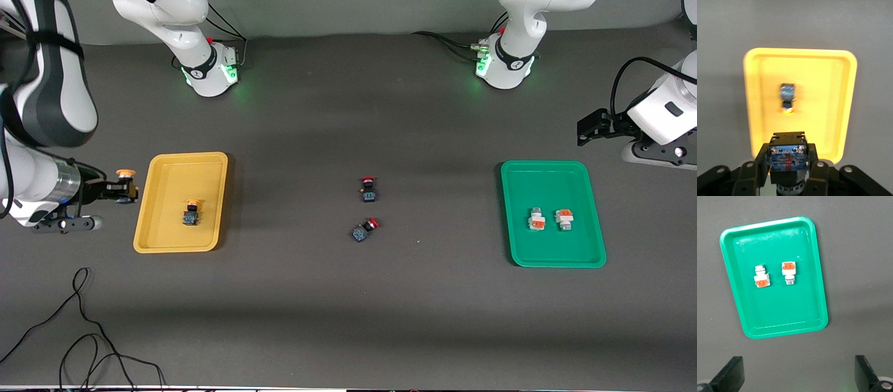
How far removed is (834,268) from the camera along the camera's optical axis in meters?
0.555

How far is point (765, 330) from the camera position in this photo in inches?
24.11

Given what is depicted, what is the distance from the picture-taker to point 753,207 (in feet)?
1.754

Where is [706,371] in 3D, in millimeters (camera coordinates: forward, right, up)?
(685, -307, -272)

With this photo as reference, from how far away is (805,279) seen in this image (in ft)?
1.868

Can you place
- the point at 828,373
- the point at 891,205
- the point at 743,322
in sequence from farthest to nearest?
1. the point at 828,373
2. the point at 743,322
3. the point at 891,205

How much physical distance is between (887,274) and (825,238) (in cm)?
21.2

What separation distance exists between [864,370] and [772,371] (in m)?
0.599

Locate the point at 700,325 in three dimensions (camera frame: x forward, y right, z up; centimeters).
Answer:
(64.1, -30.5, -10.2)

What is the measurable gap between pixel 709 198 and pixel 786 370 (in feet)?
1.881

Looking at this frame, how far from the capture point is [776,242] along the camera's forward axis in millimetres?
550

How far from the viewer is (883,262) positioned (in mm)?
537

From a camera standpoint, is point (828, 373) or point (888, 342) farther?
point (828, 373)

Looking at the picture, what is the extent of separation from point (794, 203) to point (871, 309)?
0.384m

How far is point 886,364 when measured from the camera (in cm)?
61.8

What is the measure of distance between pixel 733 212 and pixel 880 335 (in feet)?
1.894

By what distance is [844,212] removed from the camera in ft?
1.686

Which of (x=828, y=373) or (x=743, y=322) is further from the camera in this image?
(x=828, y=373)

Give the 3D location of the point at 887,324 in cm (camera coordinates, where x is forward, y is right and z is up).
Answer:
(58.3, 29.5, -9.9)

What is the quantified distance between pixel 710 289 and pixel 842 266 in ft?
1.337

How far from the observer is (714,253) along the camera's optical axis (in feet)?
1.894

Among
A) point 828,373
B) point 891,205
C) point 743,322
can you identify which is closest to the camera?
point 891,205

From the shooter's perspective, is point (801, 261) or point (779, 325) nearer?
point (801, 261)
